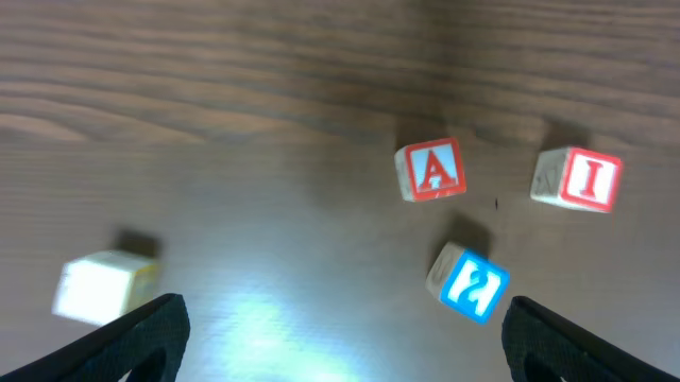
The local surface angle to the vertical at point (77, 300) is 82 deg.
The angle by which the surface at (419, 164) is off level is 2 deg.
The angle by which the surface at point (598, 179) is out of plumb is 88 deg.
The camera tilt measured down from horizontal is 89 deg.
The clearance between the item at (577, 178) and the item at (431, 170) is 2 inches.
